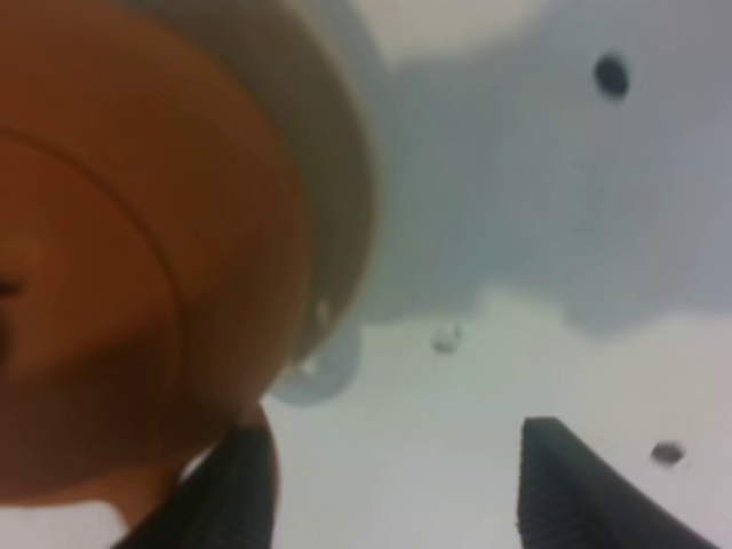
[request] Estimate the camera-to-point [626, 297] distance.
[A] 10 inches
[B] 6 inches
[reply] [B] 6 inches
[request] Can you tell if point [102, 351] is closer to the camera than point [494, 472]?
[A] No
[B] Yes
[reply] [B] Yes
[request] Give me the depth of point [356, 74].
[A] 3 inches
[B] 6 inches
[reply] [B] 6 inches
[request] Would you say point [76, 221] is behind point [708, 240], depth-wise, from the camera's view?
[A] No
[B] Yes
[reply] [A] No
